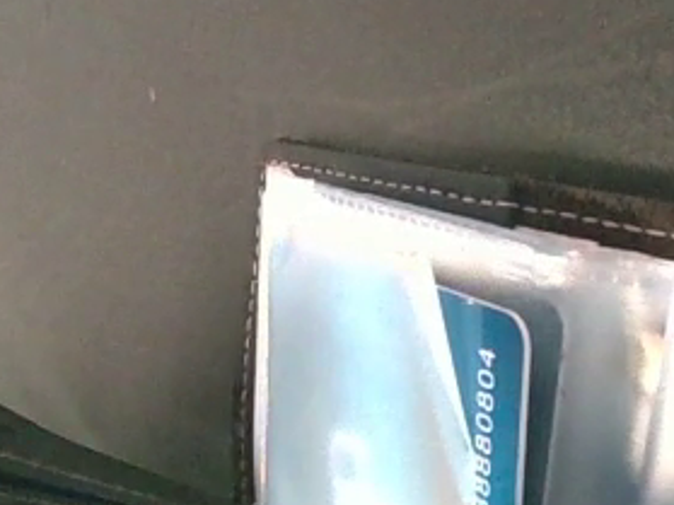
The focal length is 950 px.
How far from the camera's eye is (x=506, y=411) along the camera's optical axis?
9.6 centimetres

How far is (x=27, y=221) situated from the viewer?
0.246m

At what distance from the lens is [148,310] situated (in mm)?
193

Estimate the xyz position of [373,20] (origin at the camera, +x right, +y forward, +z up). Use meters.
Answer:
(0.005, 0.136, 0.033)

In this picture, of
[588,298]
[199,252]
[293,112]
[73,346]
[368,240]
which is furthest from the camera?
[73,346]

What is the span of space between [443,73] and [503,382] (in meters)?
0.047

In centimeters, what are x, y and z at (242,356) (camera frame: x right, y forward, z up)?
(-1.6, 16.5, -1.8)

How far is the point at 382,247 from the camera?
0.112 meters

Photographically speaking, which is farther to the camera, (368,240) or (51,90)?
(51,90)

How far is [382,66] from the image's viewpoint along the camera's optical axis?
13.4 cm

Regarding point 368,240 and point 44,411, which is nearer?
point 368,240

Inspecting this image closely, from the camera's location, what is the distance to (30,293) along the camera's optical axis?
0.245 metres

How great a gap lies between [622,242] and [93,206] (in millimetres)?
140

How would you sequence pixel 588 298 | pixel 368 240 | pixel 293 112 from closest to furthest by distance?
pixel 588 298
pixel 368 240
pixel 293 112

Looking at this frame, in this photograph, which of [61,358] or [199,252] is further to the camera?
[61,358]

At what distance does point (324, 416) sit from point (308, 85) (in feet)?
0.175

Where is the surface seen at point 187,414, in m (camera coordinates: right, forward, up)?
(-0.027, 0.180, -0.030)

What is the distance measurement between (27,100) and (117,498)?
13.4 centimetres

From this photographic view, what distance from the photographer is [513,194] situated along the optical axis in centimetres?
11.4

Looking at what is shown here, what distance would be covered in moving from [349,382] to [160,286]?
7.9 cm

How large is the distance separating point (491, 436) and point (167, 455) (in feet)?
0.336

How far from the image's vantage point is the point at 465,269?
0.102m

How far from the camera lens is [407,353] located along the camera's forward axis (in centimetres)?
10.9
